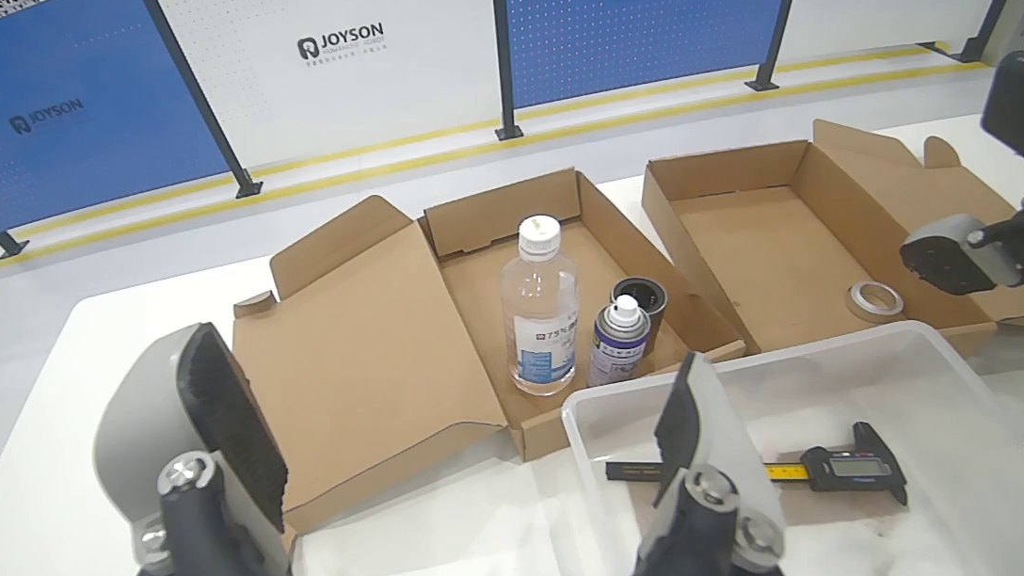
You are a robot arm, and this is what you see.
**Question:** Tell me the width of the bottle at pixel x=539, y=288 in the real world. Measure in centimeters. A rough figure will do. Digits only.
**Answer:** 6

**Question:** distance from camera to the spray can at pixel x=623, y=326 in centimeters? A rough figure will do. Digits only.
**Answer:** 36

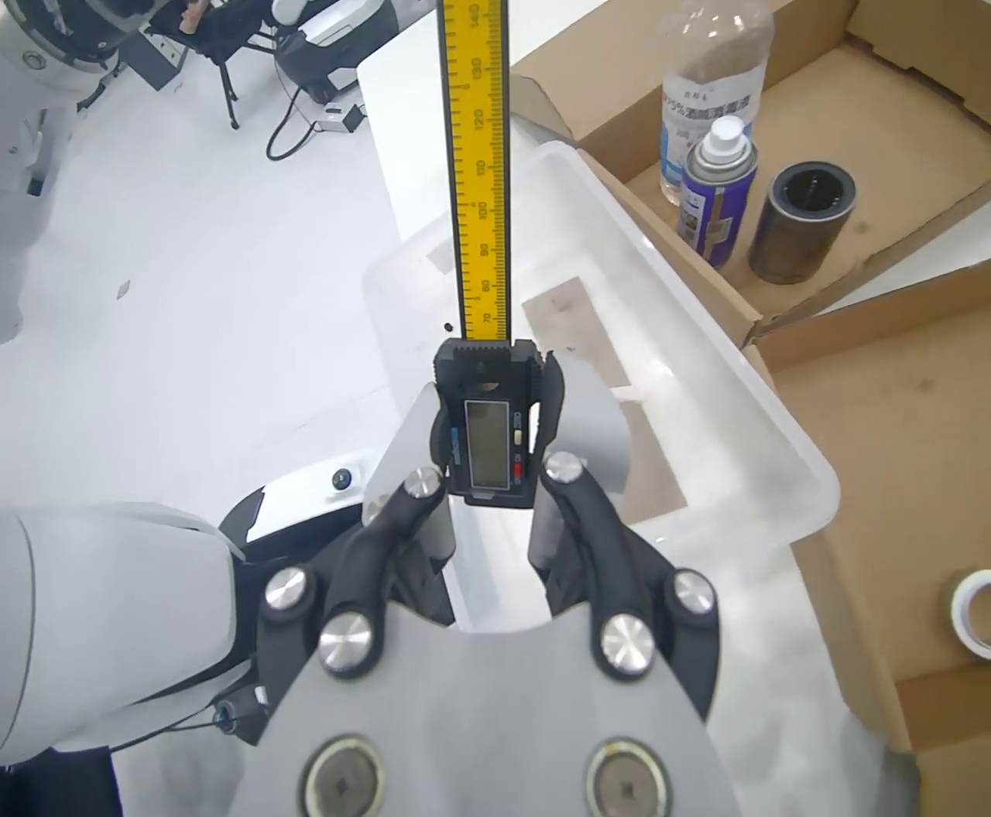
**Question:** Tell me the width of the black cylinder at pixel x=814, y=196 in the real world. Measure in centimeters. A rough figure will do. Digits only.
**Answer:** 5

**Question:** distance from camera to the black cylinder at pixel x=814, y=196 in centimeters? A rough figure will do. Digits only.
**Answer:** 24

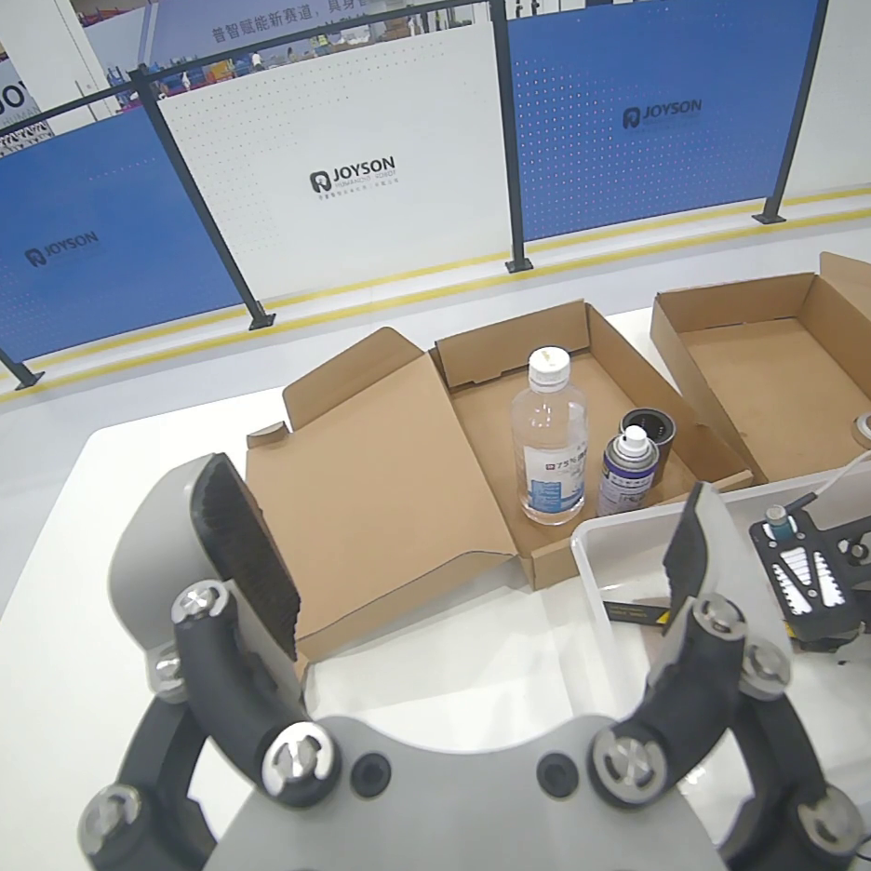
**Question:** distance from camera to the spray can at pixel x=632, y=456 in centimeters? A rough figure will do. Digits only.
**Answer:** 36

